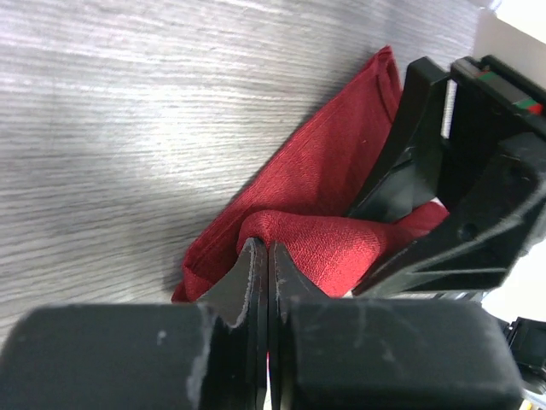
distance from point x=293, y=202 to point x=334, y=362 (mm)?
About 160 mm, straight-line.
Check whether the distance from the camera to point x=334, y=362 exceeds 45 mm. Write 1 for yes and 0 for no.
0
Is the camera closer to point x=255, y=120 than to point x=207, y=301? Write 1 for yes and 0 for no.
0
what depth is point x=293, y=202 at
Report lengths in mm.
Close to 189 mm.
